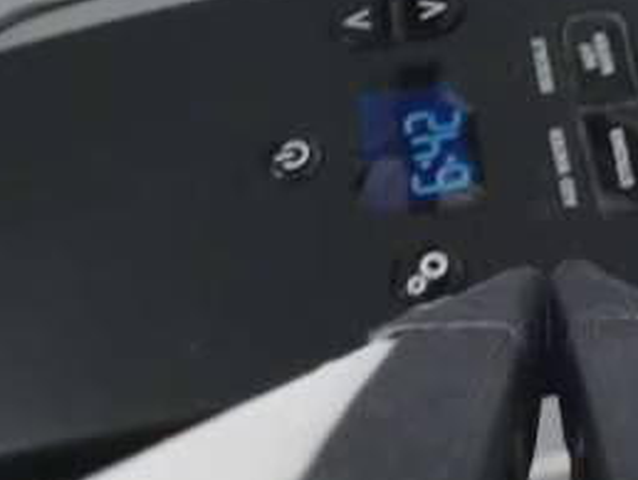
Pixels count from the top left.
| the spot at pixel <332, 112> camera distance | 9.7 inches |
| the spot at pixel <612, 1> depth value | 9.8 inches |
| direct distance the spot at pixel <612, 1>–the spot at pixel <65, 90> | 3.5 inches |
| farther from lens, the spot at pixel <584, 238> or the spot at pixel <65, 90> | the spot at pixel <65, 90> |
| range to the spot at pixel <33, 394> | 9.2 inches |
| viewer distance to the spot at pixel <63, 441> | 9.1 inches |
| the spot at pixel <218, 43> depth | 10.3 inches |
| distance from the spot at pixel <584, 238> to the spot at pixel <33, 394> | 3.2 inches |
